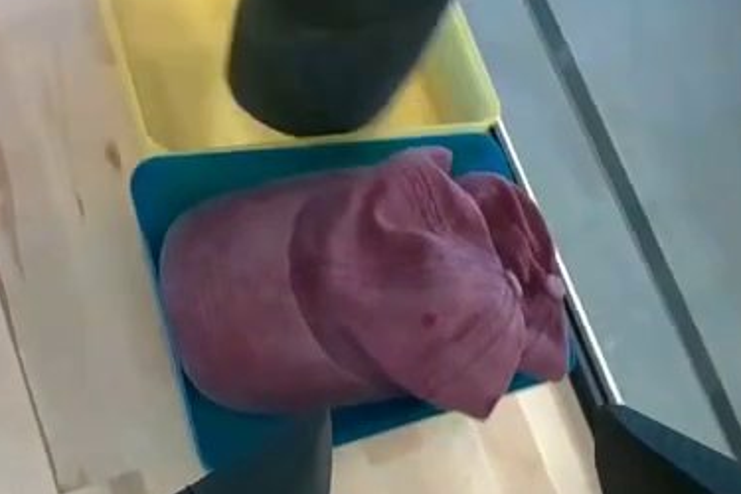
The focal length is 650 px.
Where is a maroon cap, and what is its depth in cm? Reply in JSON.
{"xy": [362, 283], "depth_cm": 36.3}
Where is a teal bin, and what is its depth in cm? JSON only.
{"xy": [180, 178], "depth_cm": 39.1}
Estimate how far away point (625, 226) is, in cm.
177.4
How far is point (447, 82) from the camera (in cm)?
52.1
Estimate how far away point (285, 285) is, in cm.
37.5
